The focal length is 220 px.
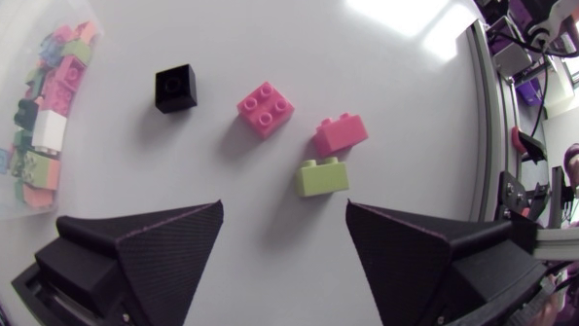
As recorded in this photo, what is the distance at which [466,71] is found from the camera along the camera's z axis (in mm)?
224

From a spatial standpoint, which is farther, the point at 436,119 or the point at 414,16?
the point at 414,16

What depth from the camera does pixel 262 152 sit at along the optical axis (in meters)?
0.173

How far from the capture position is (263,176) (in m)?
0.171

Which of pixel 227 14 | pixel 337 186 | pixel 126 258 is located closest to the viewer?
pixel 126 258

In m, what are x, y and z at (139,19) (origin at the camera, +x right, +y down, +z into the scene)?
(-0.177, -0.167, 0.174)

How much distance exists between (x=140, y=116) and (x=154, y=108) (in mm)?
16

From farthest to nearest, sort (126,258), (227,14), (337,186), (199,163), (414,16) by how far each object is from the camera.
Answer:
(414,16), (227,14), (199,163), (337,186), (126,258)

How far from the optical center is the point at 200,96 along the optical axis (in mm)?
172

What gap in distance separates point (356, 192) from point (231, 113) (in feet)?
0.404

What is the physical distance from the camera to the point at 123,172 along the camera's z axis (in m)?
0.155

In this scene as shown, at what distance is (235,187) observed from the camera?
167 millimetres

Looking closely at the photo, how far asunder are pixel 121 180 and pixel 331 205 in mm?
184

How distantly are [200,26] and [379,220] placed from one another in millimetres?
229

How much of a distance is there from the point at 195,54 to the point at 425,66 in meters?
0.257

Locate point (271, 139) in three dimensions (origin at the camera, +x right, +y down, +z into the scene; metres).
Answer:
(-0.014, -0.019, 0.175)

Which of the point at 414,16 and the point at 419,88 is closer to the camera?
the point at 419,88

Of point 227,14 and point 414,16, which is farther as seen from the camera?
point 414,16

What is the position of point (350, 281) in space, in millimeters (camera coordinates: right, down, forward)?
(53, 104, 167)

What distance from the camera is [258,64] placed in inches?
7.19

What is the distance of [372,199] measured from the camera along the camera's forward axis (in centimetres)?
17.9

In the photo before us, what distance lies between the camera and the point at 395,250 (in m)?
0.065

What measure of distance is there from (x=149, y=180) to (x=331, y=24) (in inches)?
9.21
